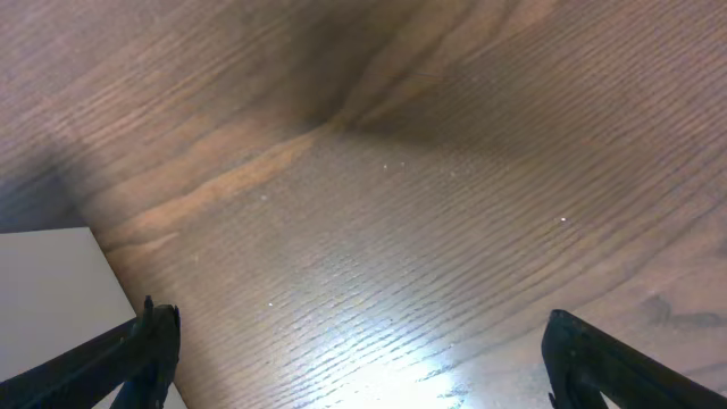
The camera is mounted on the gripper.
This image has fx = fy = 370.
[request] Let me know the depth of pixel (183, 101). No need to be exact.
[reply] 24 cm
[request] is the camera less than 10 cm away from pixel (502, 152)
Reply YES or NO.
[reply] NO
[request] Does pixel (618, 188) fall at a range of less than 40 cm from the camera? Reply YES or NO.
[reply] YES
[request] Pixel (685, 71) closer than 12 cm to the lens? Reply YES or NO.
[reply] NO
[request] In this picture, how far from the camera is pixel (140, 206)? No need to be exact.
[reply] 25 cm
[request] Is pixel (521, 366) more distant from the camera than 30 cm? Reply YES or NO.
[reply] NO
